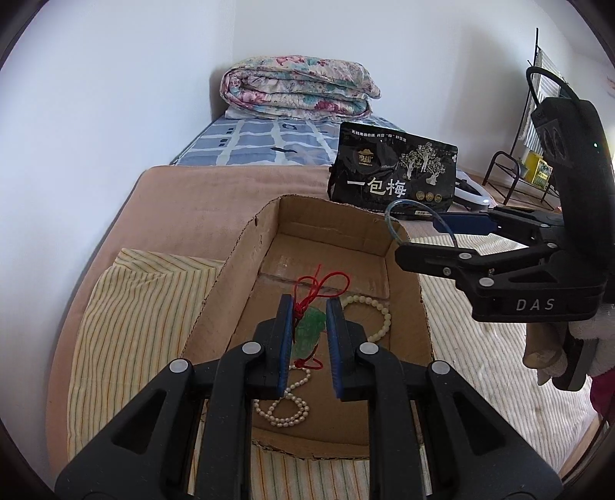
viewer distance to the folded floral quilt (metres): 0.905
the point at column 190, row 321 vs the point at column 354, row 110 nearer camera: point at column 190, row 321
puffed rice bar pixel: Puffed rice bar not found
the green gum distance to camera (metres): Green gum not visible
open cardboard box position in the image: column 237, row 276
the point at column 423, row 300 distance to camera (metres): 0.192
green jade pendant position in the image: column 310, row 329
